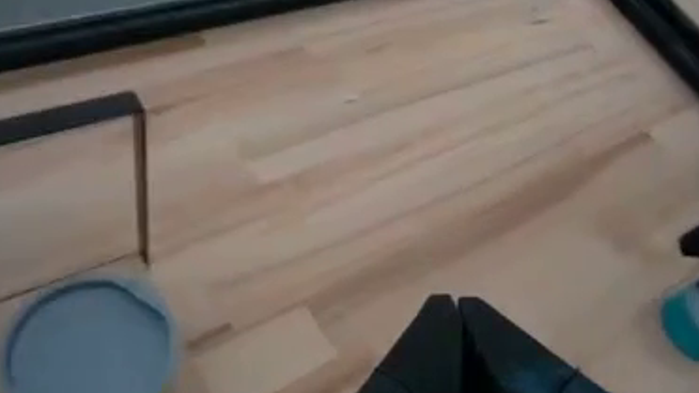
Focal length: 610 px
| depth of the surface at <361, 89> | 0.542 m |
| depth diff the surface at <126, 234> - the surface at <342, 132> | -0.094 m |
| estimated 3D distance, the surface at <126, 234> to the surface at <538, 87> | 0.414 m |
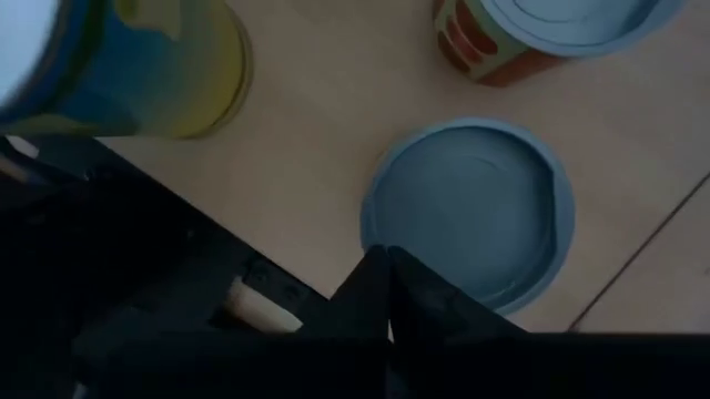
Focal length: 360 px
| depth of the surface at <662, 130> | 0.158 m |
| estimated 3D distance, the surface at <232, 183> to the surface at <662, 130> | 0.196 m |
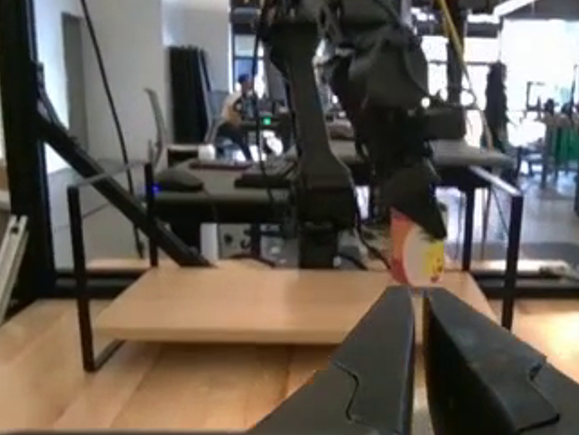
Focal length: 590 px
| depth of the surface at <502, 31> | 4.709 m |
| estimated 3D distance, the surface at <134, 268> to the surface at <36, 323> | 0.161 m |
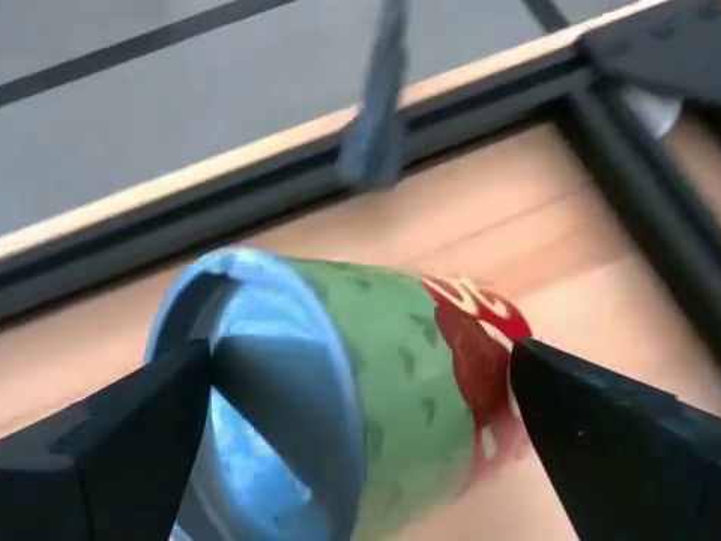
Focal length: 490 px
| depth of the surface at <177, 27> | 1.205 m |
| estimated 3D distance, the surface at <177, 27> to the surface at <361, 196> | 1.253 m |
